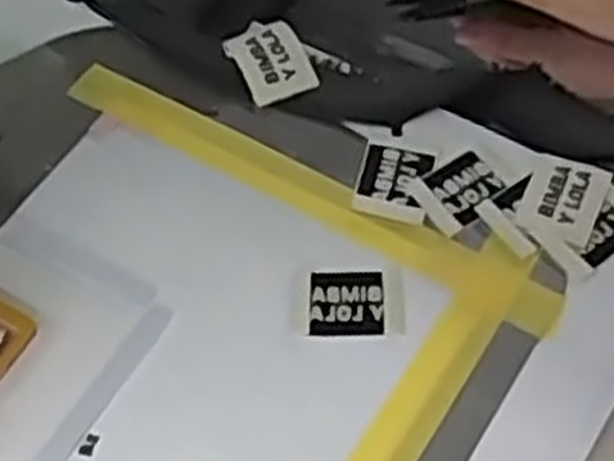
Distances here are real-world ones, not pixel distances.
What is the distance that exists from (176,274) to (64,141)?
94 millimetres

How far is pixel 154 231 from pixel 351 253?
9.3 cm

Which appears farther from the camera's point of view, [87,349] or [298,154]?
[298,154]

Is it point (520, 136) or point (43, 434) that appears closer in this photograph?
point (43, 434)

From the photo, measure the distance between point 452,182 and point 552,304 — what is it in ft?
0.248

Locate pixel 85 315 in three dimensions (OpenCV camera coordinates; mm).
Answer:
(-100, 38, 455)

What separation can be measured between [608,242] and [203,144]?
0.646 feet

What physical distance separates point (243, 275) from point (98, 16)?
0.179 meters

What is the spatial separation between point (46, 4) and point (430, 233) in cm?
24.4

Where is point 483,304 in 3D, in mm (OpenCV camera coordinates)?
(78, 33, 455)

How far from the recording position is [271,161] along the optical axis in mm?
500

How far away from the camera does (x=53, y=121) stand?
1.663 ft

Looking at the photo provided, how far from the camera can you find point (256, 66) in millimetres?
521

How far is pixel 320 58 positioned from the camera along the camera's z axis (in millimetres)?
533

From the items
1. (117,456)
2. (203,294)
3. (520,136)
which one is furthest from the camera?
(520,136)

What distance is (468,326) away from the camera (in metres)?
0.450

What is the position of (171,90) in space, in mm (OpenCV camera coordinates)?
(-70, -72, 526)

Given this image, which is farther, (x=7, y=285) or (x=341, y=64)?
(x=341, y=64)

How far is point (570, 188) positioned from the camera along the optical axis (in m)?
0.485

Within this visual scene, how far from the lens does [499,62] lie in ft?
1.898

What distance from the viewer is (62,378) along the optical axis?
438 millimetres

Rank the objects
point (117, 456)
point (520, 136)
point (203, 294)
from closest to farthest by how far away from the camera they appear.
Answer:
point (117, 456), point (203, 294), point (520, 136)

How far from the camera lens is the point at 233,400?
431mm
